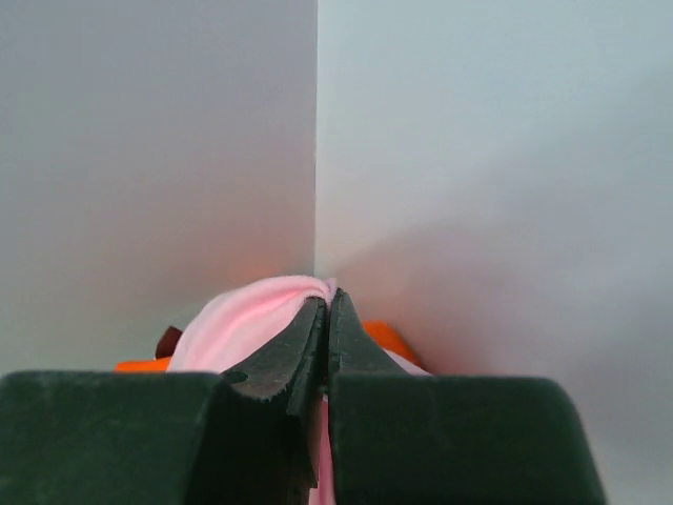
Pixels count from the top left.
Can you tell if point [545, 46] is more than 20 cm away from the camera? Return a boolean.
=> false
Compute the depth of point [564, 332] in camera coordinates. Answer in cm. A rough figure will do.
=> 20 cm
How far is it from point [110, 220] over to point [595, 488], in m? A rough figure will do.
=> 0.40 m
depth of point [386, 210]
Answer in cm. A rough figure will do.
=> 32 cm
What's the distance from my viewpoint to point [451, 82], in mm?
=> 209 mm
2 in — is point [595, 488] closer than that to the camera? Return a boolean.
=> true
